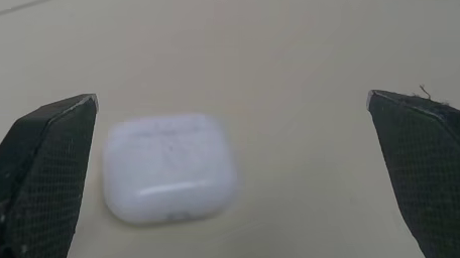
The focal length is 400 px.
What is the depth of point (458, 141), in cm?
6.8
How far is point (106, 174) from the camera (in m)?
0.157
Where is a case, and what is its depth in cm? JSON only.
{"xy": [169, 166], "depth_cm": 16.0}
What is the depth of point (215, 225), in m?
0.152
